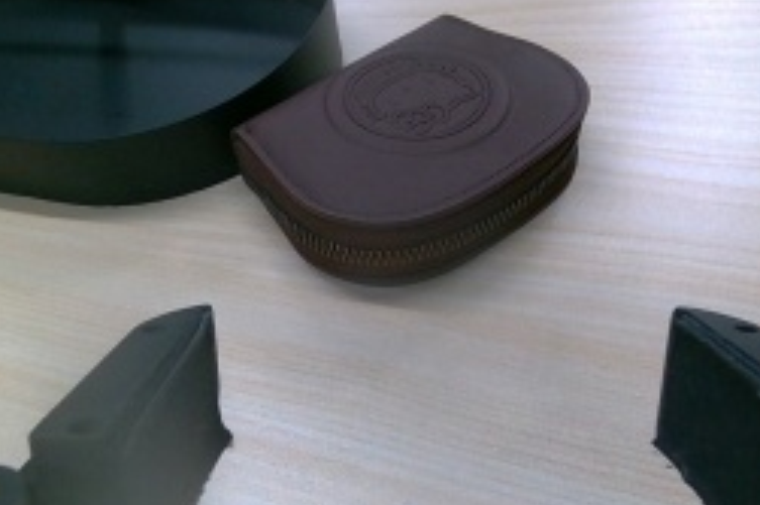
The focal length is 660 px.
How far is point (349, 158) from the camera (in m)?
0.20
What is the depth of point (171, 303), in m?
0.20
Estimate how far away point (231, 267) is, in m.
0.21
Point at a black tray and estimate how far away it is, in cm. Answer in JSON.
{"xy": [34, 71], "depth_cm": 29.9}
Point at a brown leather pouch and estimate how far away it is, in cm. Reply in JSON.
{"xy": [416, 155], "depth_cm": 19.4}
